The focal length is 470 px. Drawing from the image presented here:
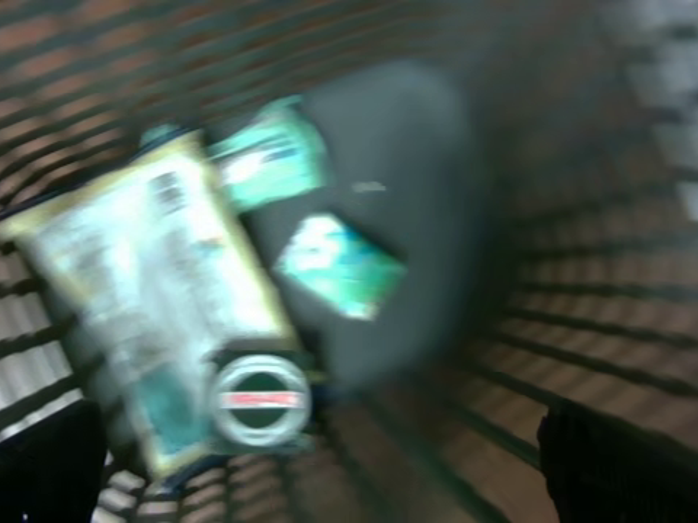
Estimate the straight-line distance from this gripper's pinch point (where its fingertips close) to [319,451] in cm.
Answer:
23.2

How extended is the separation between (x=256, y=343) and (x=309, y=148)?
147 mm

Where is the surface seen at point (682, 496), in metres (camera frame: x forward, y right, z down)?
(0.065, 0.044, 0.031)

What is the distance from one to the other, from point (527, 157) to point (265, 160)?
19.7 cm

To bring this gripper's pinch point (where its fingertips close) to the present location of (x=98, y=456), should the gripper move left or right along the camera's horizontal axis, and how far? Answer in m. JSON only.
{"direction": "left", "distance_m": 0.044}

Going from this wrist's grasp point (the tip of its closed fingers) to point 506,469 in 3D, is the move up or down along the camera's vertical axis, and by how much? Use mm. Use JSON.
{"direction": "down", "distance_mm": 68}

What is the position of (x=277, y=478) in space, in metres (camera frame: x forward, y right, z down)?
(0.293, -0.046, 0.136)

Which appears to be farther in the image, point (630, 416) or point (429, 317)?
point (429, 317)

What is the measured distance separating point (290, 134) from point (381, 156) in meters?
0.085

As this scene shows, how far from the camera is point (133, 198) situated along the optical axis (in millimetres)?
282

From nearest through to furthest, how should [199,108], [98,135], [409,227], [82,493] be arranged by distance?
[82,493] < [98,135] < [199,108] < [409,227]

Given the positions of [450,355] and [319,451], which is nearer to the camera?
[319,451]

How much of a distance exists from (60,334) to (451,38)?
358 mm

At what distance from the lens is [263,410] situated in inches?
11.64

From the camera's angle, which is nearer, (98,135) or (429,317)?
(98,135)

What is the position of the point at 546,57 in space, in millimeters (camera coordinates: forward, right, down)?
(314, 127, -133)

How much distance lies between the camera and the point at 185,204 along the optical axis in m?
0.300

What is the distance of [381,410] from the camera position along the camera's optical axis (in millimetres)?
328

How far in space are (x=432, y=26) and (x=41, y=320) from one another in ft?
1.130

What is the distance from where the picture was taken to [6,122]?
234mm

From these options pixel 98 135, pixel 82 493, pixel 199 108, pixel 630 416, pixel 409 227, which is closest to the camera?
pixel 82 493

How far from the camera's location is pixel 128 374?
0.281 m

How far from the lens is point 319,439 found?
320mm

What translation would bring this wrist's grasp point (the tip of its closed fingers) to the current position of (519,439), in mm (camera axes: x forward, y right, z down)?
(154, 95, 58)

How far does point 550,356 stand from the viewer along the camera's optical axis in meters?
0.307

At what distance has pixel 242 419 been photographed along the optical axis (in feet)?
0.960

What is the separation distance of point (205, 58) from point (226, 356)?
0.184 meters
